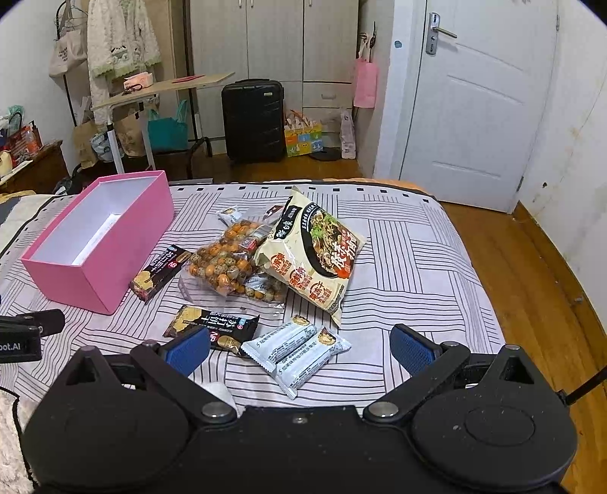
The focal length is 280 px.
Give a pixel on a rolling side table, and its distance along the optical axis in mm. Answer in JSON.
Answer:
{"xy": [163, 89], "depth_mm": 860}

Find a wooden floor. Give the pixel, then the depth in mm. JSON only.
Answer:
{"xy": [531, 273], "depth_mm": 1093}

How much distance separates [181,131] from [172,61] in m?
0.543

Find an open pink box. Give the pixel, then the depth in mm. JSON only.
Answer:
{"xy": [95, 283], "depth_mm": 338}

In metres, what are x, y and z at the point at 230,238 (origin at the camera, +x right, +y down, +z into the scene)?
(-0.110, -0.042, 0.442)

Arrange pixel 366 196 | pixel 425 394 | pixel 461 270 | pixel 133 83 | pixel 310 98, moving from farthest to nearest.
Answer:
pixel 310 98 → pixel 133 83 → pixel 366 196 → pixel 461 270 → pixel 425 394

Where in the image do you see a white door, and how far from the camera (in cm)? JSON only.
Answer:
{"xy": [482, 102], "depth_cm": 102.3}

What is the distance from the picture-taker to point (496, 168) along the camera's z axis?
1.258 m

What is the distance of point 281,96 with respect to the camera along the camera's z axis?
145.7 centimetres

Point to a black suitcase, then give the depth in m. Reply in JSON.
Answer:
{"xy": [252, 119], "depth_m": 1.515}

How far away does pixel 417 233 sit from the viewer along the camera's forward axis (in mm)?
518

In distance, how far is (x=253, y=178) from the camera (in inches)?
63.03

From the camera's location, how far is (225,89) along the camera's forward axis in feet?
4.493

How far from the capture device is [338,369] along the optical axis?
1.057 ft

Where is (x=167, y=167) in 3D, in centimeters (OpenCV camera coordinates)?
(-80.5, -59.9, 153.2)

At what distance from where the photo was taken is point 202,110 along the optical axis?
5.205ft

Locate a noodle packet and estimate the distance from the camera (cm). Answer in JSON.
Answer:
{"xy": [315, 258], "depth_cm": 38.1}

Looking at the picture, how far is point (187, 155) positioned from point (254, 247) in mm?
1399

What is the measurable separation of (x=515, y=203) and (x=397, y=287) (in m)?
1.619

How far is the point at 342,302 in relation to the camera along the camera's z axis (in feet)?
1.343

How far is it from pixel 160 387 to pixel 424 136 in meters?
1.490

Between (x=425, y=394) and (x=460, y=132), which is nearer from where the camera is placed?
(x=425, y=394)

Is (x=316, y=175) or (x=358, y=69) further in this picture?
(x=316, y=175)
